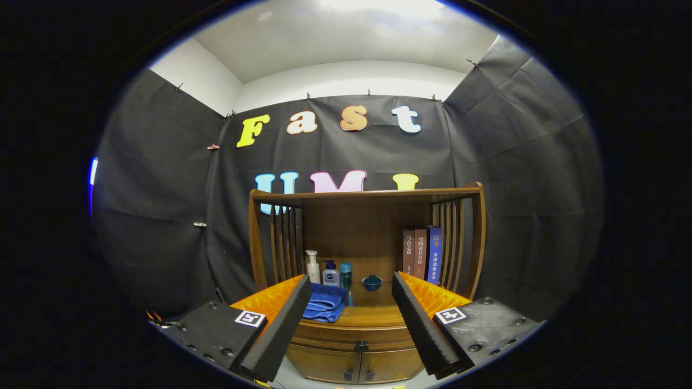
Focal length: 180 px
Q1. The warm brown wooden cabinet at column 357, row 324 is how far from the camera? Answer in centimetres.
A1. The warm brown wooden cabinet at column 357, row 324 sits about 34.7 centimetres away.

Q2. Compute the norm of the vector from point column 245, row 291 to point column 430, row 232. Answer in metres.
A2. It's about 1.310 metres.

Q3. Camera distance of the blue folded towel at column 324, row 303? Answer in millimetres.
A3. It's about 394 millimetres away.

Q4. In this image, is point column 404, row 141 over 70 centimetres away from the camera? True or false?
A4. True.

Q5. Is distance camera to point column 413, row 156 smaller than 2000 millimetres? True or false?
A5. True.

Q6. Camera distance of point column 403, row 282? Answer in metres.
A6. 0.118 metres or so.

